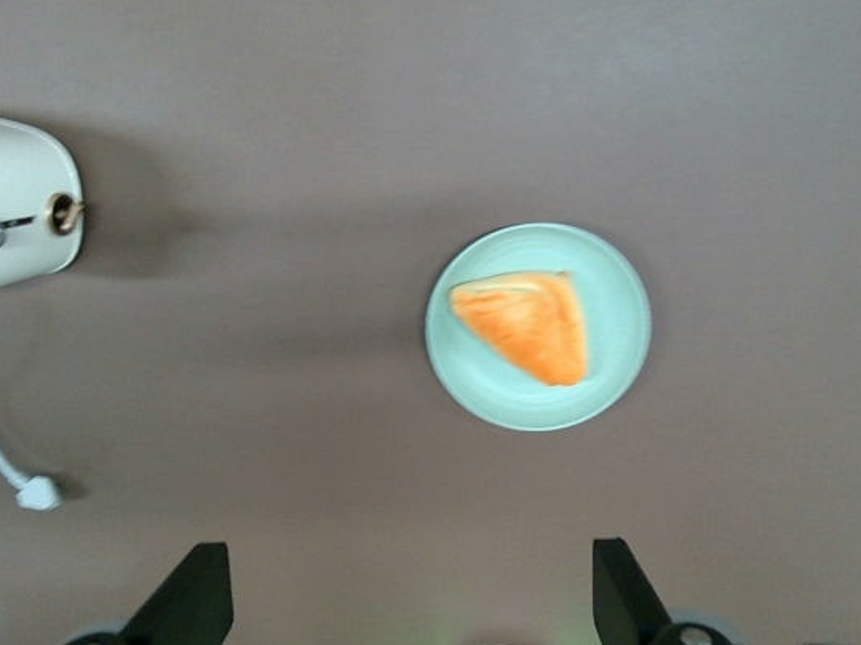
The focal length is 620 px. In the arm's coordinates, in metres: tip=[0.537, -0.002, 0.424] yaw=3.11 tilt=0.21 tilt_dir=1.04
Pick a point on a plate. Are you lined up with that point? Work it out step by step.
Plate: at (486, 385)
Where the gripper would land: (491, 240)
Error right in the image ≈ -0.006 m
Error up in the image ≈ -0.139 m
Image right, in the arm's axes = (cos(yaw), sin(yaw)) = (cos(3.11), sin(3.11)) = (-1.000, 0.032)
Image up, in the arm's axes = (-sin(yaw), cos(yaw)) = (-0.032, -1.000)
Move = error right · image right + error up · image up = -0.006 · (-1.000, 0.032) + (-0.139) · (-0.032, -1.000) = (0.010, 0.139) m
New position = tip + move = (0.537, -0.002) + (0.010, 0.139) = (0.547, 0.137) m
Distance to move = √(0.010² + 0.139²) = 0.139 m
Lined up (within 0.02 m)? 0.139 ≥ 0.02, so no
